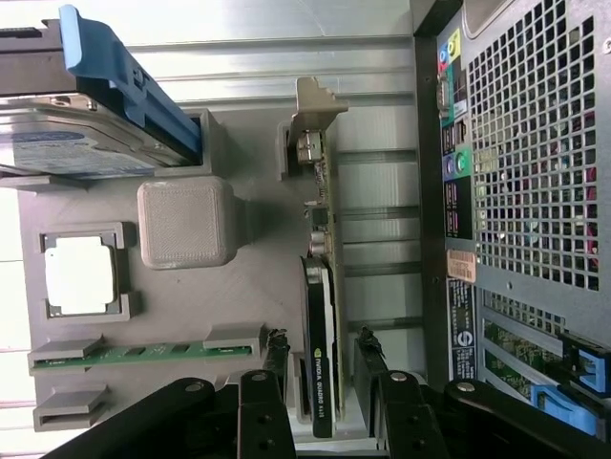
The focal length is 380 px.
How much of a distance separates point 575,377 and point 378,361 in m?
0.07

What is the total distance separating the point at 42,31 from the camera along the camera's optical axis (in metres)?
0.11

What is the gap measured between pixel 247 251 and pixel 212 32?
15.5cm

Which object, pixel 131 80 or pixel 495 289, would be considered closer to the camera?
pixel 131 80

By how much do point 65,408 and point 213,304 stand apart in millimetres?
110

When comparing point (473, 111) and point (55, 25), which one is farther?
point (473, 111)

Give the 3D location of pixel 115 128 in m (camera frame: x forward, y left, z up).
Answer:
(0.138, 0.070, 0.039)

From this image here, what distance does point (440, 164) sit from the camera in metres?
0.25

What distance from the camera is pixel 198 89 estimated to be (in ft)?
0.85

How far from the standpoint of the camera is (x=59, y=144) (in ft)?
0.51

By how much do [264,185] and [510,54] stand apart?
0.521ft

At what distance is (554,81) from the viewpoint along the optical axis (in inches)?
5.67

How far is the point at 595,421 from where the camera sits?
0.422 ft

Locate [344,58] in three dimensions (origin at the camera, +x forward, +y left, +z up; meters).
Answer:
(0.262, -0.028, 0.122)

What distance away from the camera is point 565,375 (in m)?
0.14

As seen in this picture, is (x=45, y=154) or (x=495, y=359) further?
(x=495, y=359)

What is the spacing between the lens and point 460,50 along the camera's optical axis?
0.21 metres

